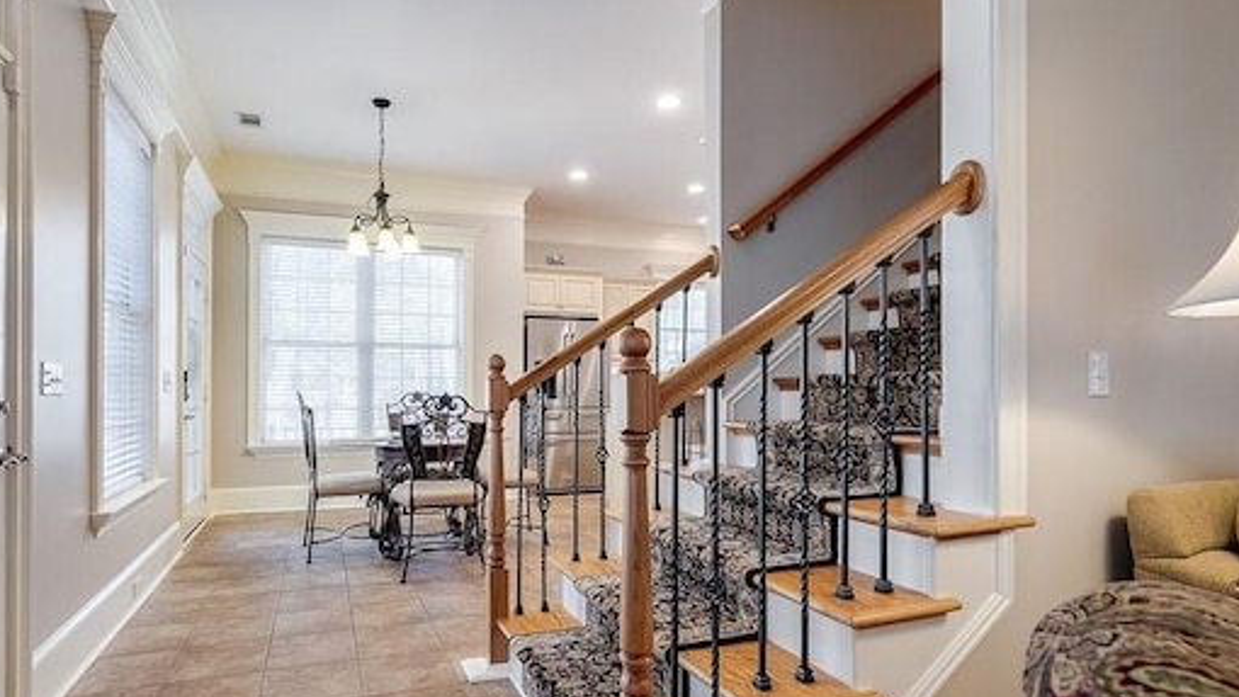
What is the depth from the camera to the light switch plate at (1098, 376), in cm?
172.2
